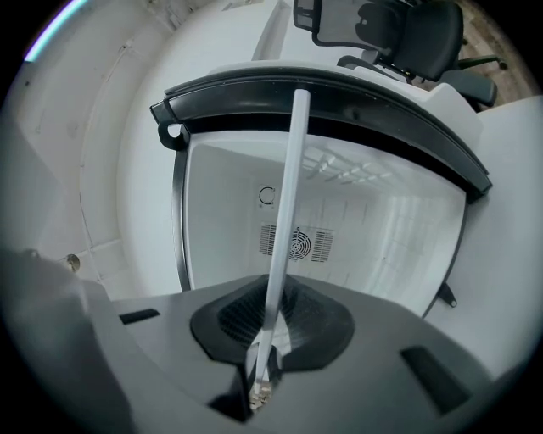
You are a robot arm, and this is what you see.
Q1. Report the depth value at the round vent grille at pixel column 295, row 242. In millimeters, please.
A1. 338 millimeters

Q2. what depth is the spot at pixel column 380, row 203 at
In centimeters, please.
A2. 29.5 centimeters

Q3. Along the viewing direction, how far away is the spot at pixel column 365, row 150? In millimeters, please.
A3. 102 millimeters

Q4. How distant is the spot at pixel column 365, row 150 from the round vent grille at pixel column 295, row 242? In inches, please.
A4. 10.9 inches

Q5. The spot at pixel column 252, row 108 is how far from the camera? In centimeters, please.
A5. 8.7 centimeters

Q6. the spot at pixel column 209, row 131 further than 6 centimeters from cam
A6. Yes

